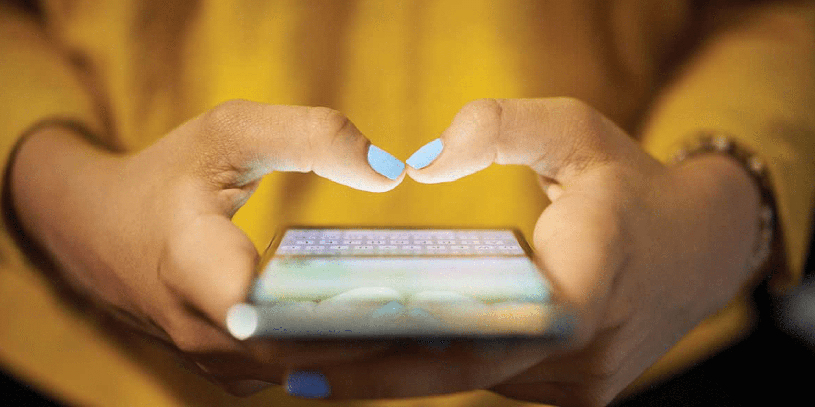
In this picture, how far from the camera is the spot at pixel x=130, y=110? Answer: 211 mm
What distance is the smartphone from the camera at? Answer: 156 mm
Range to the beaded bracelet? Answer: 233 mm
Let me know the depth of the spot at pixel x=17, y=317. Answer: 239 mm
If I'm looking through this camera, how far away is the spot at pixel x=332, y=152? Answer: 165 mm
